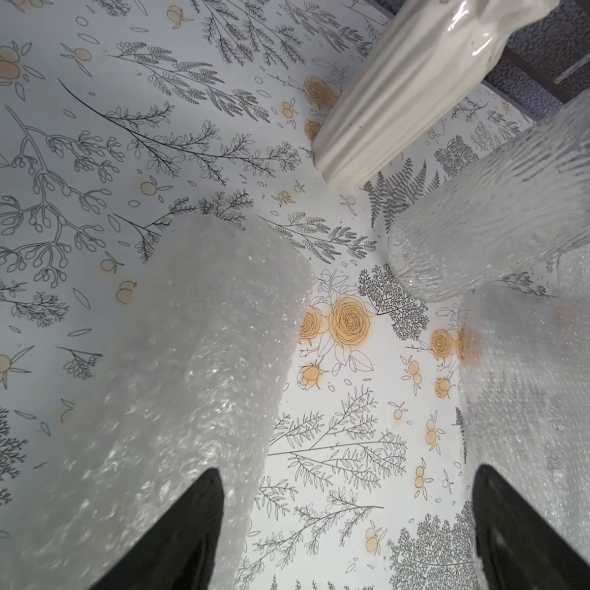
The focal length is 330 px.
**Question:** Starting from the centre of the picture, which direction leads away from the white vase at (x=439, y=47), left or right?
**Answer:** Left

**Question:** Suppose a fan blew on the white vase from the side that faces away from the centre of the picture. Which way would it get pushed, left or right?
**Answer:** Left

